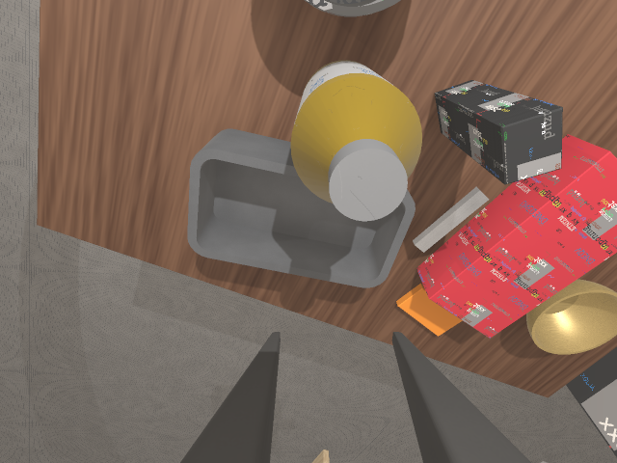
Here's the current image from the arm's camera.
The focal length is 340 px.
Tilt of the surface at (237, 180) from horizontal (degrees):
0
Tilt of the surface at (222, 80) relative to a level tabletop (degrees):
0
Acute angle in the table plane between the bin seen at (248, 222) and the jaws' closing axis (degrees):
12
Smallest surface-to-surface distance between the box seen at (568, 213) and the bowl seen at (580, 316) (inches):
0.5
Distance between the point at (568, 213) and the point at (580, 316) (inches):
6.6
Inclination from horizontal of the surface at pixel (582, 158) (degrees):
90
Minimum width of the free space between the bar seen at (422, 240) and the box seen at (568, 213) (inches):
0.4
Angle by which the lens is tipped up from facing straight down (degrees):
30
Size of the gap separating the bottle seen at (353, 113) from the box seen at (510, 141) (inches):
1.5
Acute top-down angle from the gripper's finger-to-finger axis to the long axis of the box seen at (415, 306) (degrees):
41
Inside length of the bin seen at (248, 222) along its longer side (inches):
6.2
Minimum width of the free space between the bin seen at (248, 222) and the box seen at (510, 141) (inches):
1.8
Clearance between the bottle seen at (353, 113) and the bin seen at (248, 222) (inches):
0.2
